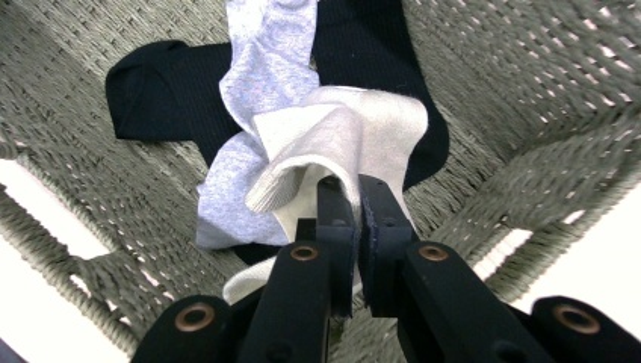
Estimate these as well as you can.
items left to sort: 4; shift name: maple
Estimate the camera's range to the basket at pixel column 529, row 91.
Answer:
8.6 in
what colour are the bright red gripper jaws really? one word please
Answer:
black
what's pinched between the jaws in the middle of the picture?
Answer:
a white sock
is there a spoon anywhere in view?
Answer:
no, there isn't
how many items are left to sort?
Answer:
4 items
